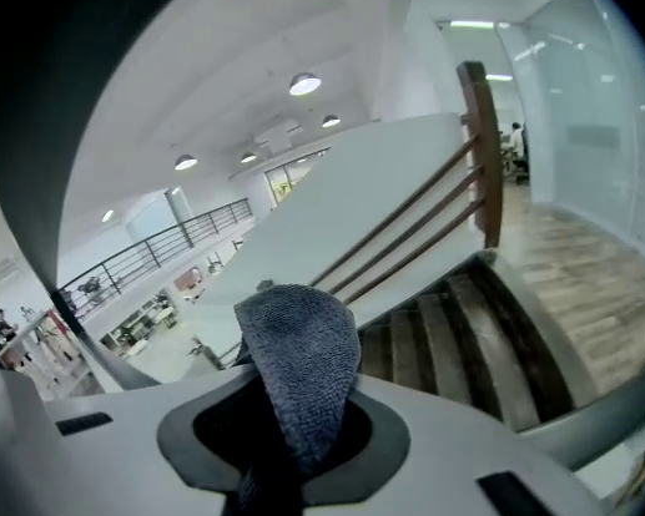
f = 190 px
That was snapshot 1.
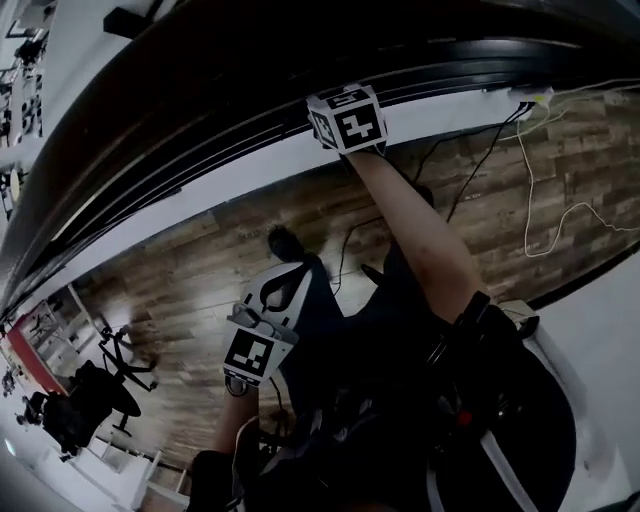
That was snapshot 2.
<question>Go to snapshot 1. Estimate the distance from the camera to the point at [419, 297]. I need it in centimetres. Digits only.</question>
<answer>144</answer>
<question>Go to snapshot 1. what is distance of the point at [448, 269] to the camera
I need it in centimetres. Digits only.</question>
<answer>134</answer>
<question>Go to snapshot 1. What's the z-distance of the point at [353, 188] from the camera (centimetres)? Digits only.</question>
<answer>133</answer>
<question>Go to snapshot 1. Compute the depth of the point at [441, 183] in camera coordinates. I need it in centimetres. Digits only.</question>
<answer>118</answer>
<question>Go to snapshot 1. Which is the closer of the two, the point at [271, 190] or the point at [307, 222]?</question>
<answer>point at [307, 222]</answer>
